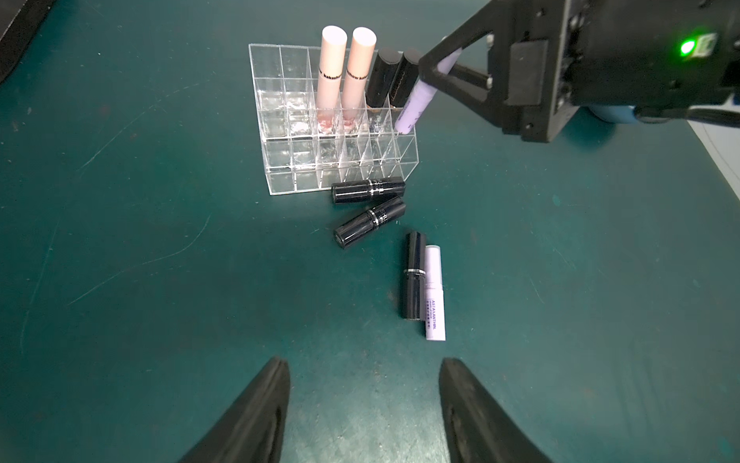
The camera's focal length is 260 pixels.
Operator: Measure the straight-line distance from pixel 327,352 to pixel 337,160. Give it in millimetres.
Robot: 173 millimetres
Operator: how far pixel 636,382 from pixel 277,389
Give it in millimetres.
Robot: 382 millimetres
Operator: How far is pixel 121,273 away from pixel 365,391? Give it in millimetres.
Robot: 211 millimetres
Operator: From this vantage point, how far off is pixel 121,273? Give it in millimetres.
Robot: 203 millimetres
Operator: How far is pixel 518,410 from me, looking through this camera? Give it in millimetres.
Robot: 246 millimetres
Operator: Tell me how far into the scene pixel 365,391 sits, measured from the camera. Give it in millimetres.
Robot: 220 millimetres
